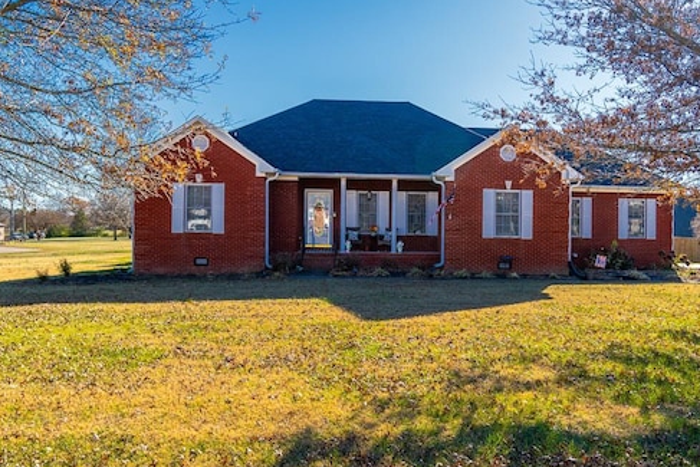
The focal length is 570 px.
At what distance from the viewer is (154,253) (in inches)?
637

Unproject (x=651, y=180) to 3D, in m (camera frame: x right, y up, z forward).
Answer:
(4.29, 0.75, 8.13)

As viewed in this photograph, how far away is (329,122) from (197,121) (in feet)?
23.0

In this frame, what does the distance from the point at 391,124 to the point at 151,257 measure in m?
9.82

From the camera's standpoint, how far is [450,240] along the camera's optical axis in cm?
1652

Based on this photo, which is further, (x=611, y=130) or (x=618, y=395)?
(x=611, y=130)

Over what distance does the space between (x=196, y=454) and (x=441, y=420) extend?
6.61ft

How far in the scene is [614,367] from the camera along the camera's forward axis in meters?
6.51

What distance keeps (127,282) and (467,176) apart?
32.3 feet

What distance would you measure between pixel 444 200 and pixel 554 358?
988cm

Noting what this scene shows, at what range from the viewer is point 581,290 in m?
13.8

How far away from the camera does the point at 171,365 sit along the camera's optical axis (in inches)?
254

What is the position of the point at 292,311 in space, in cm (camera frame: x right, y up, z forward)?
(-103, -139, 1017)

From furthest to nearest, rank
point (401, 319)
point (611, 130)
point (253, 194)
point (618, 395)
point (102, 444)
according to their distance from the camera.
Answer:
point (253, 194)
point (401, 319)
point (611, 130)
point (618, 395)
point (102, 444)

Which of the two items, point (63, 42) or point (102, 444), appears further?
point (63, 42)

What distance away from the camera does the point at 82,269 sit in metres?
19.3

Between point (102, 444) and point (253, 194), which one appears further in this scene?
point (253, 194)

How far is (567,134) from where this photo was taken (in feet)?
25.1

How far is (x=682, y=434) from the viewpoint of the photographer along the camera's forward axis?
4.55m

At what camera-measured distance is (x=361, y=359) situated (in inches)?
263

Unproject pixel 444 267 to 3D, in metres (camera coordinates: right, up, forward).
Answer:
(2.76, -1.01, 16.56)

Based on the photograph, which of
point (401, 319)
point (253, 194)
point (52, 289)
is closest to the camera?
point (401, 319)

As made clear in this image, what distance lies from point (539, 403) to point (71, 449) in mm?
3956
